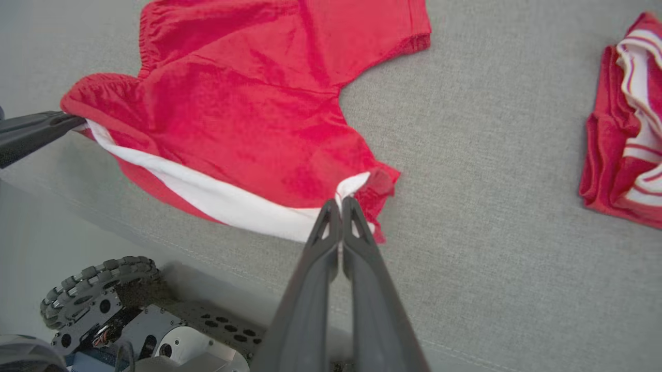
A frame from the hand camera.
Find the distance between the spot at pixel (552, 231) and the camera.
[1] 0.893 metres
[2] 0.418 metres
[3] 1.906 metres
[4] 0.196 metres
4
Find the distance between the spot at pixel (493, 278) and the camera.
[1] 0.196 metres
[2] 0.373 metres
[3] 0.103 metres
1
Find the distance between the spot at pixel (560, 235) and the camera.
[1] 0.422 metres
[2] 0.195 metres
2
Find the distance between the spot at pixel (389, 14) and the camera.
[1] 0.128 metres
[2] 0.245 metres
2
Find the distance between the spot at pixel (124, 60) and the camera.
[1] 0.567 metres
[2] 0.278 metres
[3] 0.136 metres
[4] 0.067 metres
2
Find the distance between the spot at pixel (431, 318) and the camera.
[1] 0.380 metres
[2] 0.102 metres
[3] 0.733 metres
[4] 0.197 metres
4
